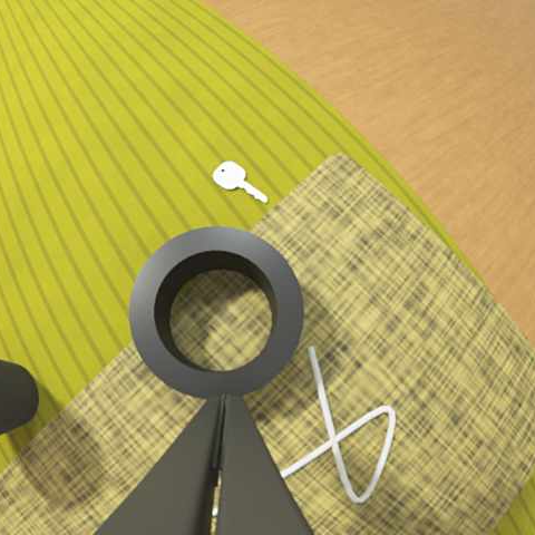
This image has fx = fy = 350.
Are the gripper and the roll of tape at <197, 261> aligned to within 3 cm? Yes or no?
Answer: no
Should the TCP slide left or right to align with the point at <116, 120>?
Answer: left
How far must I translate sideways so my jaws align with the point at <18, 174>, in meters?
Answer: 0.223 m left
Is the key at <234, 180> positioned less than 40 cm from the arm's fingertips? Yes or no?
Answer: yes
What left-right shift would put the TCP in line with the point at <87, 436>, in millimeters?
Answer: 116 mm left
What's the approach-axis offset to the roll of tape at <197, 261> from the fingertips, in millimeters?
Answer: ~111 mm
